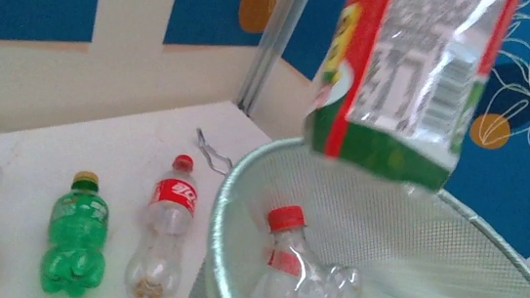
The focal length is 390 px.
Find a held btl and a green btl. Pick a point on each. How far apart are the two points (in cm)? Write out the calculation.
Held btl: pixel (424, 56), depth ≈ 12.5 cm
Green btl: pixel (74, 242), depth ≈ 39.7 cm
Gap across the image ≈ 27.9 cm
Depth gap = 39.7 - 12.5 = 27.2 cm
Straight-line distance = √(gap across the image² + depth gap²) = √(27.9² + 27.2²) = 39.0 cm
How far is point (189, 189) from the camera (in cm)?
52.7
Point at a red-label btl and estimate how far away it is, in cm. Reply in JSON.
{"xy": [165, 232], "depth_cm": 46.6}
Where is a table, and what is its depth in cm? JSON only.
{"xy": [111, 144], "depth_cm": 60.8}
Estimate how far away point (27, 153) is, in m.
0.523
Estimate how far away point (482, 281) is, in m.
0.304
